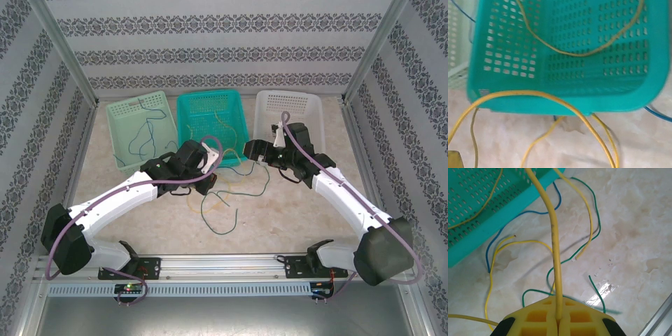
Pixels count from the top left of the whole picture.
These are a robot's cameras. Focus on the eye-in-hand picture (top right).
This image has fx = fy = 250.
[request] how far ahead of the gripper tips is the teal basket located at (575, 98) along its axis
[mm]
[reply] 105 millimetres
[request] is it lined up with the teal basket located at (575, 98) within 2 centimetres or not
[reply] no
